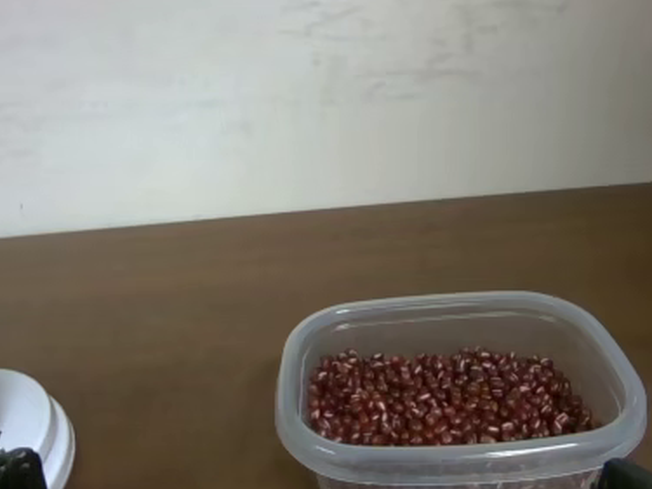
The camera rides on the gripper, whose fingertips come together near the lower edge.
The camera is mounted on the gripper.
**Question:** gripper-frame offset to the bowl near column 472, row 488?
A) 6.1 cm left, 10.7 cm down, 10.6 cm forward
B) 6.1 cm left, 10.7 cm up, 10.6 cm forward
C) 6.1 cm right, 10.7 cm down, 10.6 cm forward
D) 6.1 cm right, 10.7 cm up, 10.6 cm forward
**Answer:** C

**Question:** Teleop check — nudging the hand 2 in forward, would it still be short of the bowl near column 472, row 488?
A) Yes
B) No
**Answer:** A

